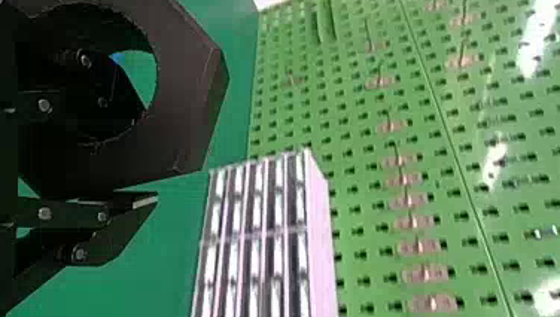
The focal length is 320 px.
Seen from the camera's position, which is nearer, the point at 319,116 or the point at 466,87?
the point at 466,87

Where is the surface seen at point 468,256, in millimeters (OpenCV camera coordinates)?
(332, 174, 553)

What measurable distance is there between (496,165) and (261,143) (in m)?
0.553

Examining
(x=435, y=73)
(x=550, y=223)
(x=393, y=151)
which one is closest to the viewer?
(x=550, y=223)

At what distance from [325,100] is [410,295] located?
1.786 feet

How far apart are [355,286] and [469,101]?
483 millimetres

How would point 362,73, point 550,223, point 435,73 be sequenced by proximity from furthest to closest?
1. point 362,73
2. point 435,73
3. point 550,223

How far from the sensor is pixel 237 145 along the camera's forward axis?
0.850 m

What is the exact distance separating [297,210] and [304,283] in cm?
12.2

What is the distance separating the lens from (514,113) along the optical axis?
25.97 inches

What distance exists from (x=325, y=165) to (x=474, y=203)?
1.050 ft

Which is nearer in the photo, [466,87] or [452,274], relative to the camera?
[452,274]

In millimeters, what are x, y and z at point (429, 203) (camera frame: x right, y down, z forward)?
(298, 89, 630)

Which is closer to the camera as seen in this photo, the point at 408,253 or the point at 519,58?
the point at 408,253

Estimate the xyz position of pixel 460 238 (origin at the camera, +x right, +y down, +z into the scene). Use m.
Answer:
(0.330, 0.147, 0.573)

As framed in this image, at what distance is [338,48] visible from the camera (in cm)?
98.4

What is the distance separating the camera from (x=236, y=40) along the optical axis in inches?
38.67

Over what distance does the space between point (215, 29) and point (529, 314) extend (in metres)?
0.900

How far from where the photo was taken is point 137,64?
0.555 meters

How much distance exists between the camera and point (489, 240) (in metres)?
0.554

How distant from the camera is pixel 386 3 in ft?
3.318

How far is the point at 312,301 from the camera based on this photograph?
0.469 m

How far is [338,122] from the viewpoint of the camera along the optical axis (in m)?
0.826
